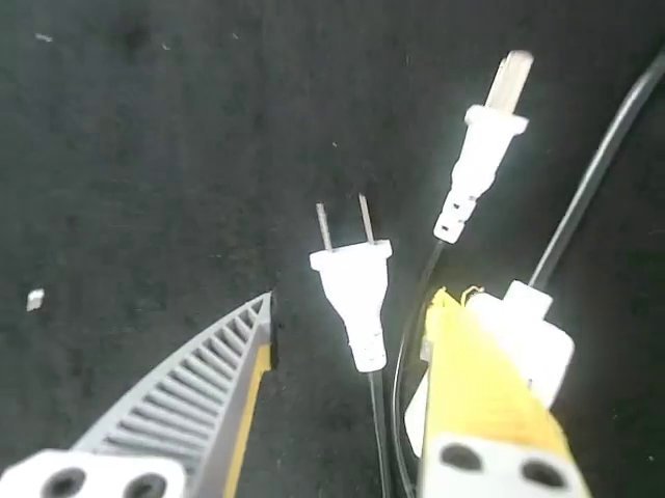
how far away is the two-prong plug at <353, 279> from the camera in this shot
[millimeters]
127 millimetres
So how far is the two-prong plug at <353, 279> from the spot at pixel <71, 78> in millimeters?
99 millimetres
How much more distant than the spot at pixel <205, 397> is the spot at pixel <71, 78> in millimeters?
47 millimetres
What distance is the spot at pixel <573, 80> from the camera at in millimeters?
128 millimetres
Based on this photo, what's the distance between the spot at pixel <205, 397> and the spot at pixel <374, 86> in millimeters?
91 millimetres
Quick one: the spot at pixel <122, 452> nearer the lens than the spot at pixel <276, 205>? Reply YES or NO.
YES
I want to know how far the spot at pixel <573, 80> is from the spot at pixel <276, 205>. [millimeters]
88 millimetres
